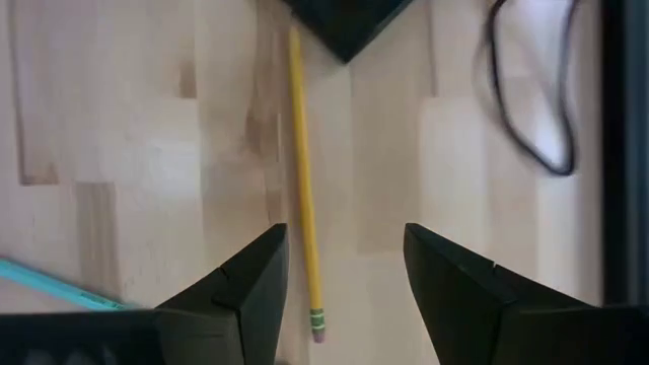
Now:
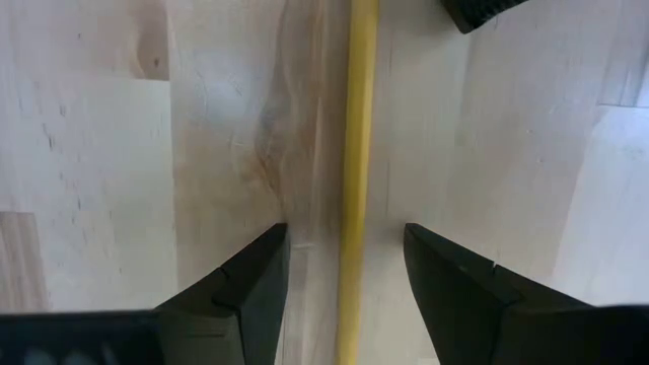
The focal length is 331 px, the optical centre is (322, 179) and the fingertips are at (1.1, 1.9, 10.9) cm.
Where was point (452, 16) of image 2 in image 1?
[337, 56]
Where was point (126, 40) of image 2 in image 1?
[172, 73]
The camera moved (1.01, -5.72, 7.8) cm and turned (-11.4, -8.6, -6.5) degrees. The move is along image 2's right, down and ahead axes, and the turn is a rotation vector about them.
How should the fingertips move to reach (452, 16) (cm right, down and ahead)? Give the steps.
Same point in image 1: (337, 56)
Lens distortion: small
Corrected for the turn = (337, 56) rotated by (11.4, 8.6, 6.5) degrees = (412, -24)
Disparity in x = 412 − 452 = -40 px
Pixels from centre = 412 − 322 = 90 px
Depth = (focal length × move right − pixels from centre × move ahead) / disparity = (331 × 1.01 − 90 × 7.8) / (-40) = (334.31 − 702) / (-40) = -367.69 / (-40) = 9.2 cm
Right of the camera = (x − centre x) × depth / focal length = (452 − 322) × 9.2 / 331 = 3.6 cm
Down from the camera = (y − centre y) × depth / focal length = (16 − 179) × 9.2 / 331 = -4.5 cm
From the fingertips = (right, down, depth) − fingertips = (3.6, -4.5, 9.2) − (1.1, 1.9, 10.9) = (2.5, -6.4, -1.7) cm
Is that point where the fingertips would close? no
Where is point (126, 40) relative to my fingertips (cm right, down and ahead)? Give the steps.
Same point in image 1: (172, 73)
Lens distortion: small
Corrected for the turn = (172, 73) rotated by (11.4, 8.6, 6.5) degrees = (235, -12)
Disparity in x = 235 − 126 = 109 px
Pixels from centre = 235 − 322 = -87 px
Depth = (focal length × move right − pixels from centre × move ahead) / disparity = (331 × 1.01 − (-87) × 7.8) / 109 = (334.31 − (-678.6)) / 109 = 1012.91 / 109 = 9.3 cm
Right of the camera ≈ -5.6 cm
Down from the camera ≈ -4.0 cm
From the fingertips = (right, down, depth) − fingertips = (-5.6, -4.0, 9.3) − (1.1, 1.9, 10.9) = (-6.7, -5.9, -1.6) cm
Is that point where the fingertips would close? no
